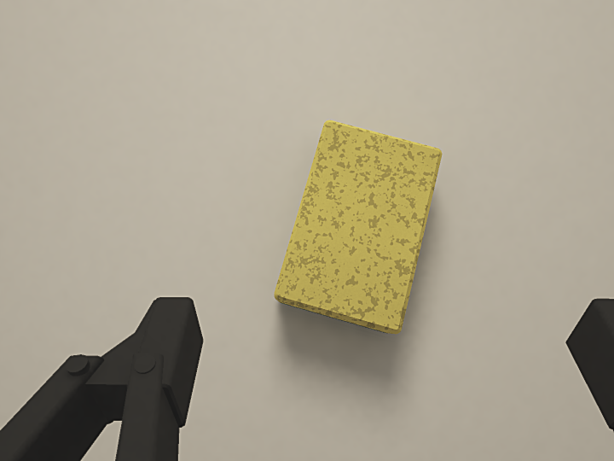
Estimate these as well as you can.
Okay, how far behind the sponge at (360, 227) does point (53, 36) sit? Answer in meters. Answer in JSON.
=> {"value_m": 0.047}
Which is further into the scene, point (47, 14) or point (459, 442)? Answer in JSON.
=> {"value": "point (47, 14)"}
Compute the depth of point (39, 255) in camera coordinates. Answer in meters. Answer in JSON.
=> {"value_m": 0.226}
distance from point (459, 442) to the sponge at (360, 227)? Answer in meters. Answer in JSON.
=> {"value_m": 0.111}
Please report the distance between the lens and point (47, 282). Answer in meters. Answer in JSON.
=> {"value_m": 0.224}
